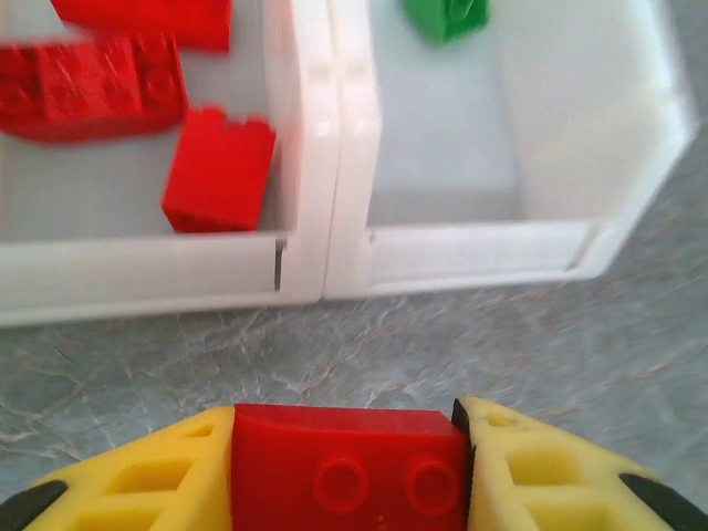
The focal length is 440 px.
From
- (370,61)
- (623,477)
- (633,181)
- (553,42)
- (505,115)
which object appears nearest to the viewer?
(623,477)

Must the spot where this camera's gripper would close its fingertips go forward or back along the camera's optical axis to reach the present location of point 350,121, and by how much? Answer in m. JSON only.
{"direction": "forward", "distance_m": 0.019}

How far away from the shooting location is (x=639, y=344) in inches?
8.59

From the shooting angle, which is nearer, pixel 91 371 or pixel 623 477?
pixel 623 477

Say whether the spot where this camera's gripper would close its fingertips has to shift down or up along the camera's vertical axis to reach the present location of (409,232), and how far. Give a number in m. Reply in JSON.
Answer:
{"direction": "up", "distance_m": 0.046}

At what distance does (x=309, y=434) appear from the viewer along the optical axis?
0.071m

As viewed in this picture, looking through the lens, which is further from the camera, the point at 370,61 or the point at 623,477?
the point at 370,61

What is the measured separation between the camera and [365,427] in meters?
0.074

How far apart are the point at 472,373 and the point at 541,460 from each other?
0.129m

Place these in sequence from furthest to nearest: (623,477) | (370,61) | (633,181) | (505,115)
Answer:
1. (505,115)
2. (633,181)
3. (370,61)
4. (623,477)

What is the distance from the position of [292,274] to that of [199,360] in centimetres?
5.8

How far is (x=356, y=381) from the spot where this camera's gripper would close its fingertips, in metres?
0.089

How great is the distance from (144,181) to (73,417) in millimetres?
92

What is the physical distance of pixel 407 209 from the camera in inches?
7.81

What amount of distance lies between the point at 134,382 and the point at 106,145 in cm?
9.3

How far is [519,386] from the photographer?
0.650 ft

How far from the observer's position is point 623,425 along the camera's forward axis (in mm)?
207

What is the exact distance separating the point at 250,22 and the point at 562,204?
0.161 metres

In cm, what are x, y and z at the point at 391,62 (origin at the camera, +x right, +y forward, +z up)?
(2.0, 20.9, 9.8)

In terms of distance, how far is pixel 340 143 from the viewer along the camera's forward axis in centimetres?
11.5

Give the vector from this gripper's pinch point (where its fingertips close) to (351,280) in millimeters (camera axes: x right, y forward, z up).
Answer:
(0, 56, 30)

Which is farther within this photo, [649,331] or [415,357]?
[649,331]

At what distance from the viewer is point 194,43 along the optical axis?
0.583ft

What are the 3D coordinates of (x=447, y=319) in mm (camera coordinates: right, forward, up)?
(44, 196, -24)

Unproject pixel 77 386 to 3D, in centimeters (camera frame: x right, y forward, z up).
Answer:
(-9.8, 15.7, -4.4)

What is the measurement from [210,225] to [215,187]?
0.013m

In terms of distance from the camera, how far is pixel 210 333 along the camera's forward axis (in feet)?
0.561
